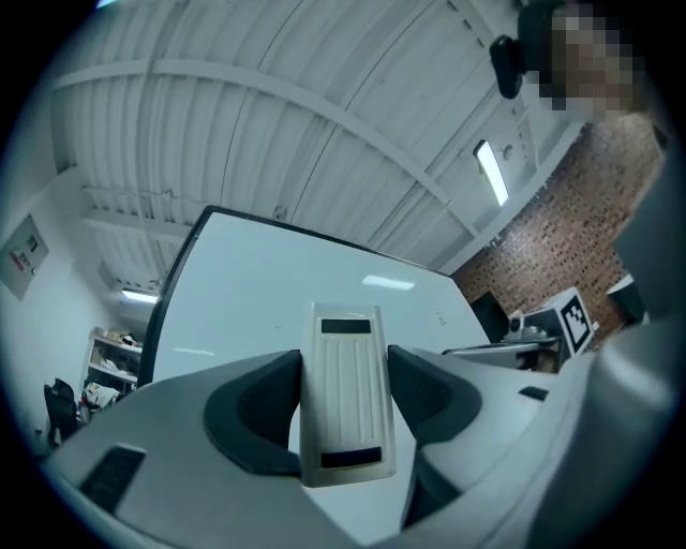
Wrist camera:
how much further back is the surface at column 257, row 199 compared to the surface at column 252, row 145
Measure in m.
0.380

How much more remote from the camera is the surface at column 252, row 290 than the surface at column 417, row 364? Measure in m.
0.173

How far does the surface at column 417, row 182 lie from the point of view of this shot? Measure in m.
1.620

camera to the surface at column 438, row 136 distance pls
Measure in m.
1.220

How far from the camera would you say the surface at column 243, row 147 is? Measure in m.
0.987

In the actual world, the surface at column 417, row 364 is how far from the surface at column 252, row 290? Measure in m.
0.254

